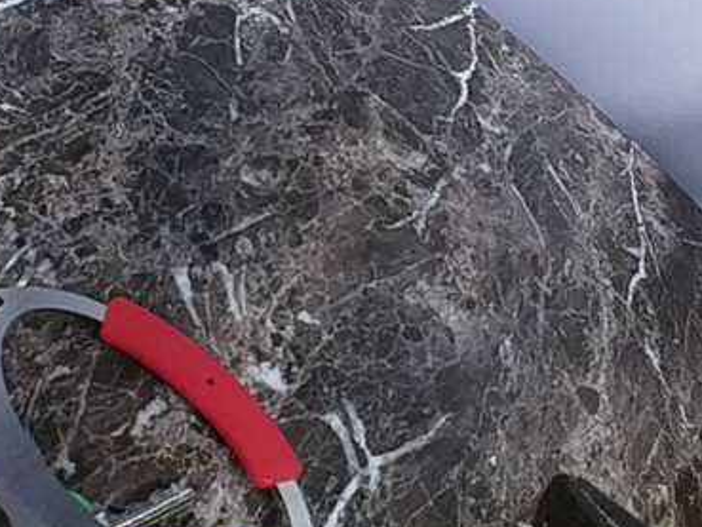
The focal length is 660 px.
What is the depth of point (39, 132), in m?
0.240
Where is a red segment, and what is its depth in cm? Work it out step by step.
Position in the image: (132, 328)
Edge pixels: (109, 302), (296, 479)
Span in pixels = sqrt((296 - 109)^2 + (479 - 302)^2) = 257 px
Physical span ≈ 8.2 cm
Distance from the camera = focal length * physical span / span in pixels = 660 * 8.2 / 257 = 21.1 cm
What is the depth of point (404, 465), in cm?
21.8
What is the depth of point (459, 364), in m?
0.257
